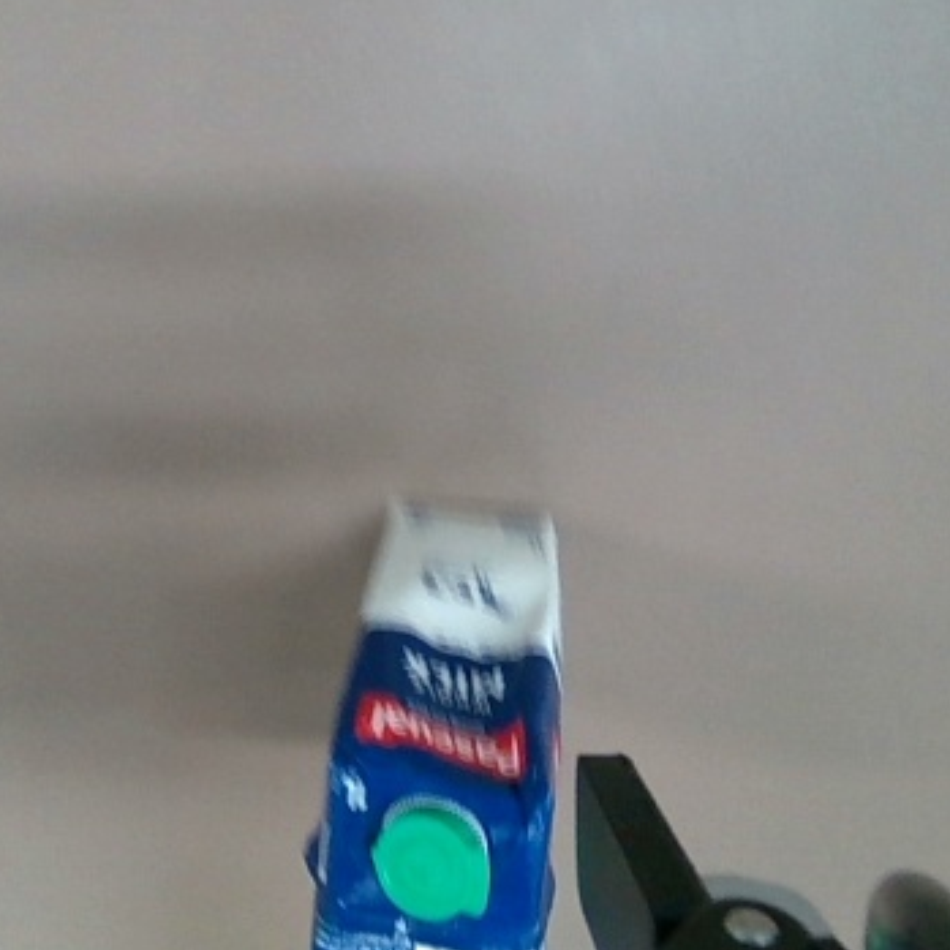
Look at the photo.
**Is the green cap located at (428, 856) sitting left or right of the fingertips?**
right

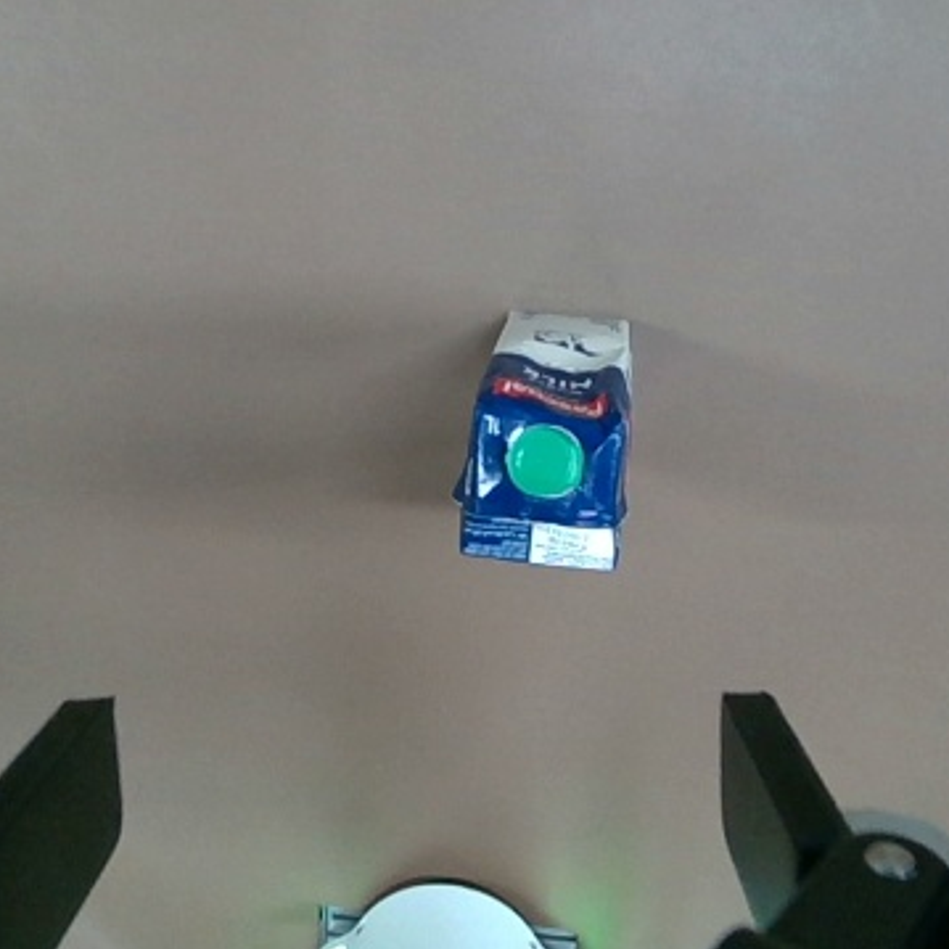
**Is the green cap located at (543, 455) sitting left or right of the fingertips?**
right

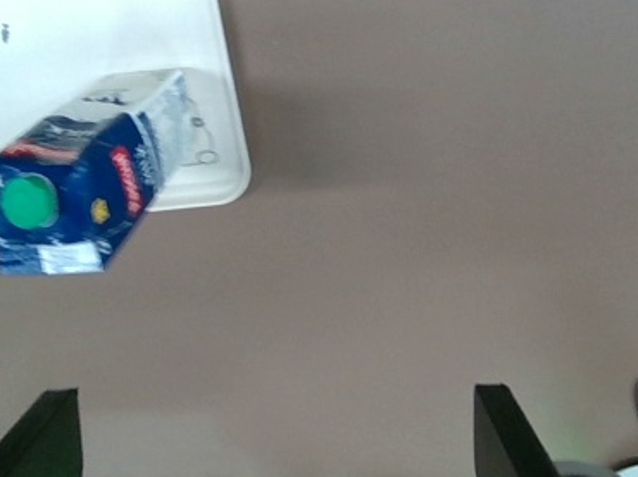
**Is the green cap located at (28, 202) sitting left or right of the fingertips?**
left

